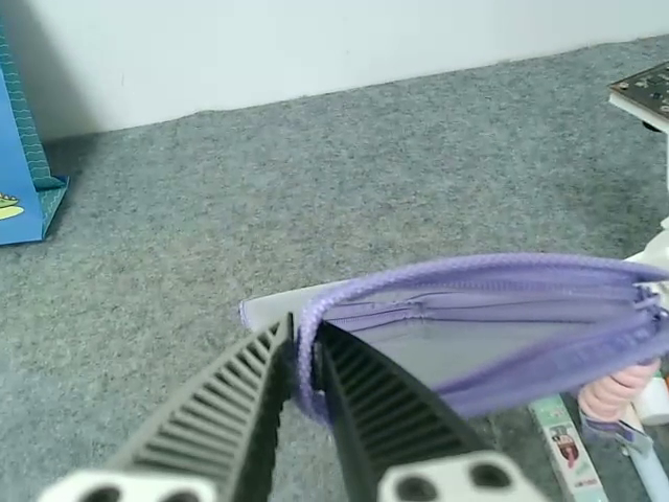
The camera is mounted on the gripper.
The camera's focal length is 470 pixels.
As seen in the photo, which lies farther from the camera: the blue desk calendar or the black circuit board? the blue desk calendar
